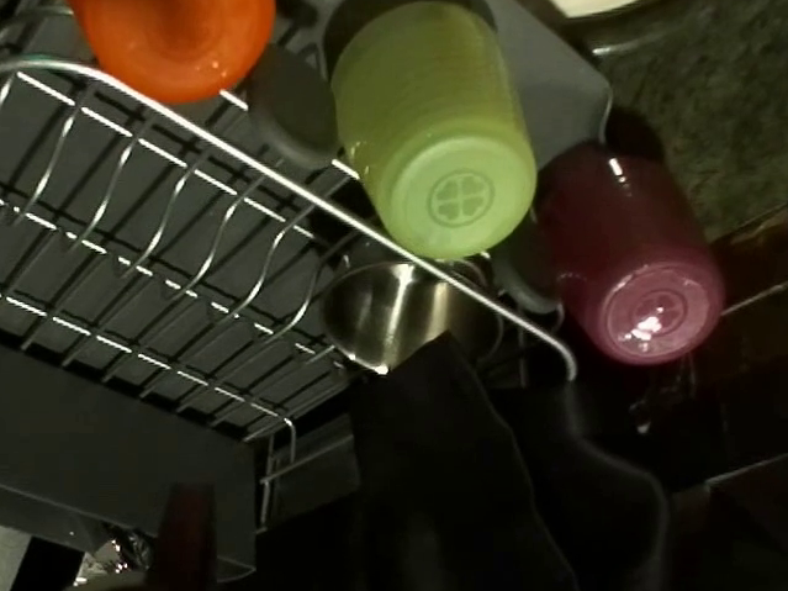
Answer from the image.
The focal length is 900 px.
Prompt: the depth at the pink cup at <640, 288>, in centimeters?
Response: Roughly 37.8 cm from the viewpoint.

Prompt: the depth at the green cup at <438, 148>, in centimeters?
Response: Roughly 31.0 cm from the viewpoint.

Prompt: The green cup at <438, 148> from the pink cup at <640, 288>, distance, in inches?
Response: The distance is about 4.9 in.

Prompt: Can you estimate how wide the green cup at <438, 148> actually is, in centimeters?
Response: About 6.5 cm across.

